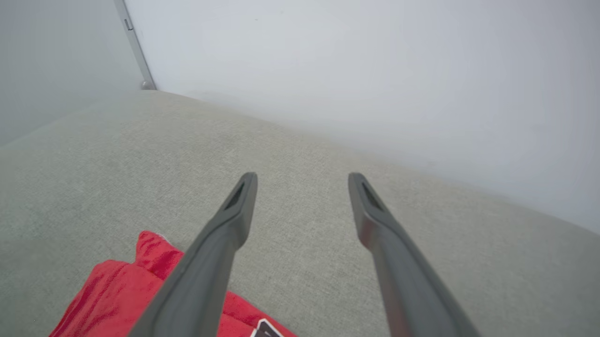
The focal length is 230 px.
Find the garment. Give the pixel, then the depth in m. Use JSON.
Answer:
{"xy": [122, 299], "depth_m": 0.186}

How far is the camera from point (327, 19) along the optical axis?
49.8cm

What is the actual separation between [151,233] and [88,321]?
0.08m

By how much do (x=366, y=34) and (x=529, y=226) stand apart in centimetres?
44.6

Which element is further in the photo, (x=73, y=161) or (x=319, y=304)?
(x=73, y=161)

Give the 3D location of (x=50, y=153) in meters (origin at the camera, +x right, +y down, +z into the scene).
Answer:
(-0.435, -0.023, 0.383)

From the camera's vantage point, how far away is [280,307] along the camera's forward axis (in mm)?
222

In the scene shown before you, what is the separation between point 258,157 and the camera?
1.287 feet

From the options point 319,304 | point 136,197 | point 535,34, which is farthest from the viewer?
point 535,34

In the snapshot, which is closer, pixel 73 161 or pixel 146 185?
pixel 146 185

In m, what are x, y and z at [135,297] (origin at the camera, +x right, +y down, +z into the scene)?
(-0.138, 0.111, 0.188)

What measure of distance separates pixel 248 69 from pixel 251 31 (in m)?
0.11

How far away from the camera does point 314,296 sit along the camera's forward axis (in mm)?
230

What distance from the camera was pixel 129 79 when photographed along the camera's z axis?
0.87 meters

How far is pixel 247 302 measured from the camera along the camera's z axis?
219mm

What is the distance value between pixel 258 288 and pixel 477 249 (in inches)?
10.83

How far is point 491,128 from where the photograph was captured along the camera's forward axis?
46.7 centimetres

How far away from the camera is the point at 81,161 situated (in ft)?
1.20
